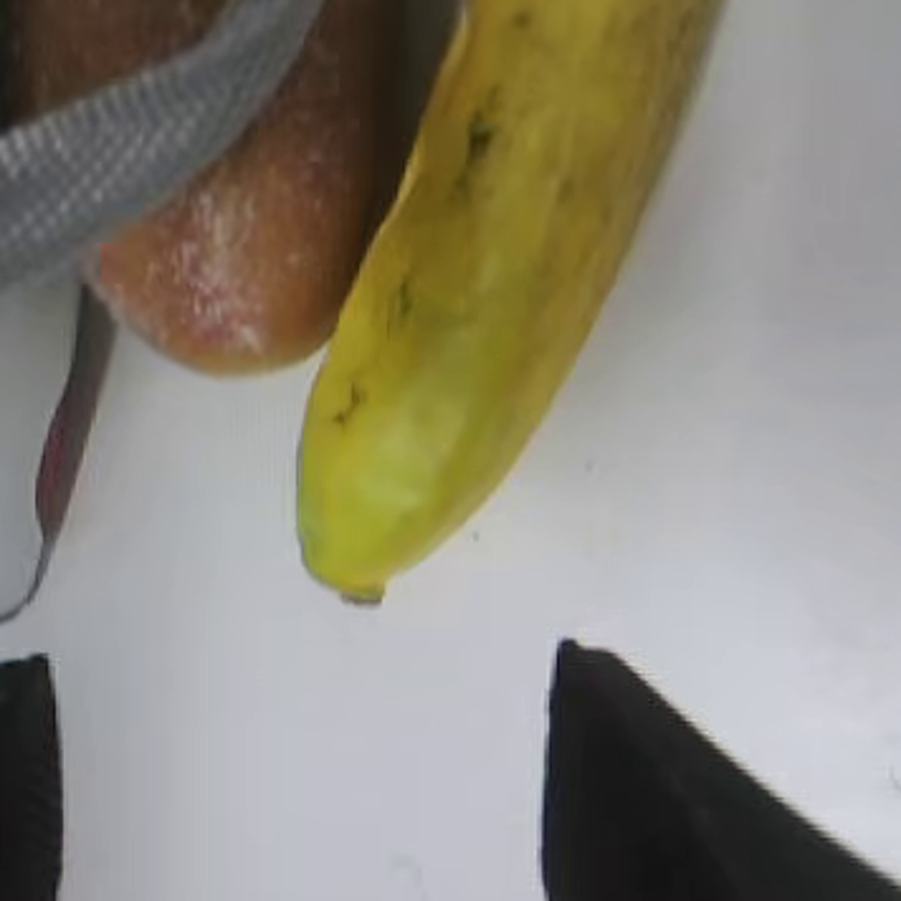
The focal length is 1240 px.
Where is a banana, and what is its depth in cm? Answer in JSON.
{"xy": [507, 251], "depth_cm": 18.7}
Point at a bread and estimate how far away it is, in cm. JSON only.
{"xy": [216, 201], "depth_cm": 19.6}
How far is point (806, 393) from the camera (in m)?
0.204
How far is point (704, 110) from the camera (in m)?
0.207
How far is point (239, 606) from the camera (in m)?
0.262
